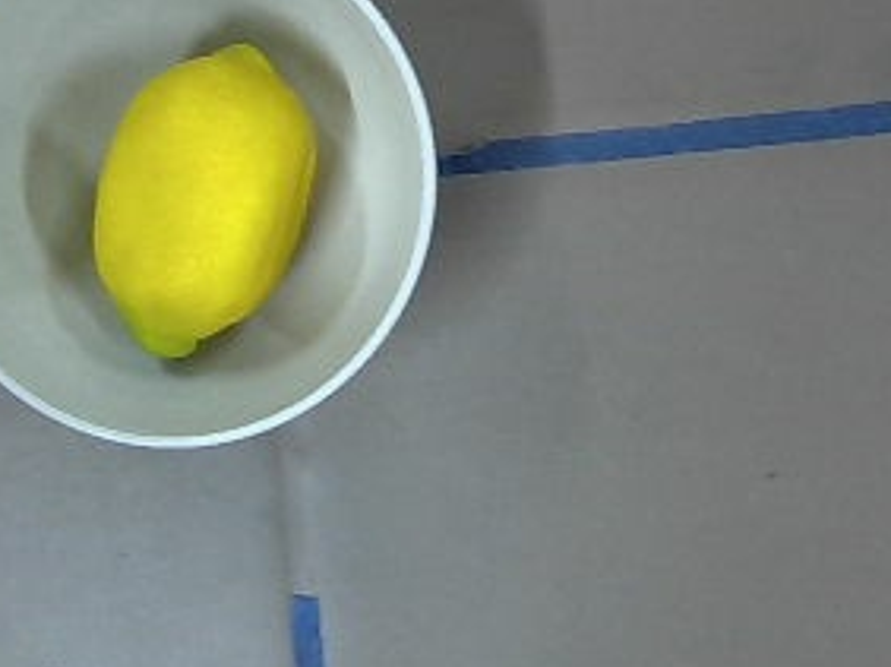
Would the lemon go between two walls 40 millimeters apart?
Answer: no
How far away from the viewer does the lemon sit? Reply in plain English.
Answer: The depth of the lemon is 421 millimeters.
